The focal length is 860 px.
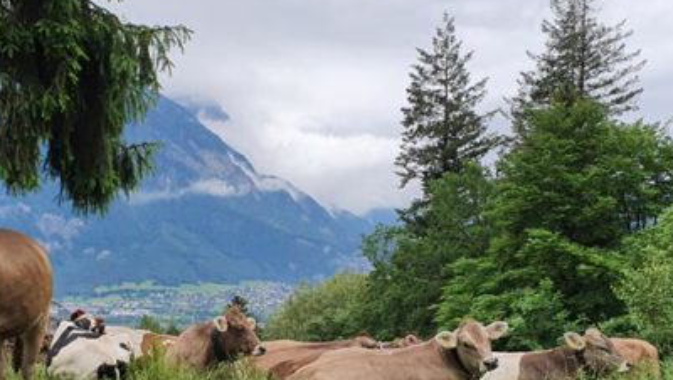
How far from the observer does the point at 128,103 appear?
8.68 m

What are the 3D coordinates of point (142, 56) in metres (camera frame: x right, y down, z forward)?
(-1.97, -1.36, 8.57)

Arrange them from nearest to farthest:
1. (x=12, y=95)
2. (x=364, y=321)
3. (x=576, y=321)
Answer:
(x=12, y=95), (x=576, y=321), (x=364, y=321)

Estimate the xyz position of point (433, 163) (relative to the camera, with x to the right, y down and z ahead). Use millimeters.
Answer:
(5540, -1503, 51860)

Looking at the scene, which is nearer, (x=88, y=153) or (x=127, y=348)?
(x=88, y=153)

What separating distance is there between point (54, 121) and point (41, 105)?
0.80 metres

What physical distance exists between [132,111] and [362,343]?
634cm

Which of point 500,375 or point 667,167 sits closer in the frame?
point 500,375

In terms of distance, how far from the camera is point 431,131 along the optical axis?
2051 inches

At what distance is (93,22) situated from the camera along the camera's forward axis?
819 cm

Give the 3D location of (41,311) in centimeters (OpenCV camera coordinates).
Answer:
(-306, 127, 857)

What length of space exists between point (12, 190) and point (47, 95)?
48.4 inches

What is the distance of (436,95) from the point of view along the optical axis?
52.1 m

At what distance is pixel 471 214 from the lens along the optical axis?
47176mm

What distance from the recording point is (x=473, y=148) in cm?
5168

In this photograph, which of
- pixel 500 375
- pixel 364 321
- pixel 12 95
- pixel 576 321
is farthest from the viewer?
pixel 364 321

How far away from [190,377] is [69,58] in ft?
14.7

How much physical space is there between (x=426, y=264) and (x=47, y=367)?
37387 millimetres

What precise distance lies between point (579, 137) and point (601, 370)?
88.8 ft

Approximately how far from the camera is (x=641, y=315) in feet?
63.1

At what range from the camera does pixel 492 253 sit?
3792 cm

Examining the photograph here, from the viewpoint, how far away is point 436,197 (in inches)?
1857

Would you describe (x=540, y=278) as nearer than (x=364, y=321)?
Yes
